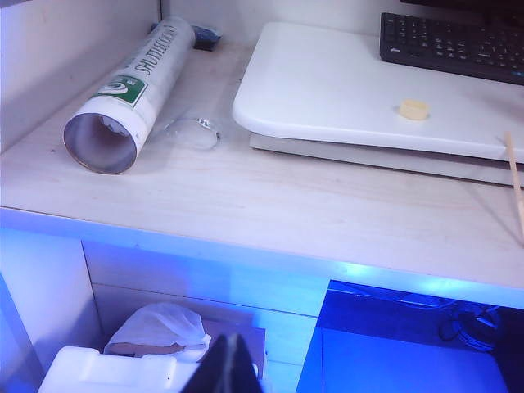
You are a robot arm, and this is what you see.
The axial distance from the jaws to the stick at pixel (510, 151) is 32.8 centimeters.
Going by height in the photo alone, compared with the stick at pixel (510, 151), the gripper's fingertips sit lower.
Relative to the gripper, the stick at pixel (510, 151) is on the right.
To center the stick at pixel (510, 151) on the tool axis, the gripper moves 27.6 centimeters to the right and 7.7 centimeters down.
